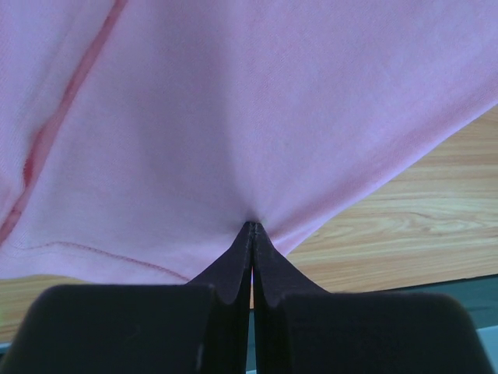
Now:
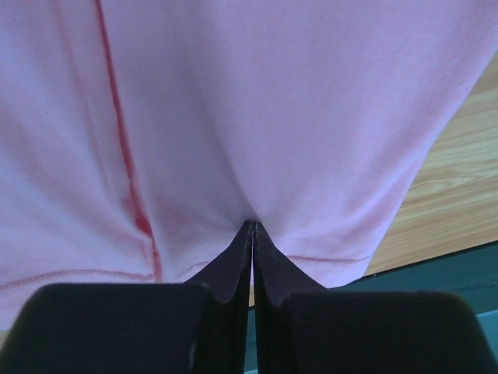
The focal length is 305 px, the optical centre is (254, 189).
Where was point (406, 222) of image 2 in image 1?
[423, 250]
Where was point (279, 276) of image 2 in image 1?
on the gripper
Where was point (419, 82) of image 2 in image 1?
out of view
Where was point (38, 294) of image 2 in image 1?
on the gripper
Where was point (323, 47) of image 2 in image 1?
[475, 100]
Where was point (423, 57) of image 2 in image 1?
out of view
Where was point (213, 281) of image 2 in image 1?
on the gripper
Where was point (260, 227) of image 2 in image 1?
on the gripper
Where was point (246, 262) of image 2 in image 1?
on the gripper
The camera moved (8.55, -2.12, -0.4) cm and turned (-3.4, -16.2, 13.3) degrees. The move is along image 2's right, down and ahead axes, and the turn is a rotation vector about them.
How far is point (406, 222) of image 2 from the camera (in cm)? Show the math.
In image 1: (423, 250)
Lens distortion: small
With the camera's turn undone = (423, 250) rotated by (3.4, 16.2, -13.3) degrees = (569, 182)
Disparity in x = 569 - 406 = 163 px
Pixels from centre = 569 - 254 = 315 px
Depth = (focal length * move right - pixels from centre * move ahead) / disparity = (305 * 8.55 - 315 * (-0.4)) / 163 = (2607.75 - (-126)) / 163 = 2733.75 / 163 = 16.8 cm
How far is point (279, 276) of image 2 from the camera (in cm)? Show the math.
In image 1: it moves with the camera, so can't triangulate
Depth ≈ 8.3 cm
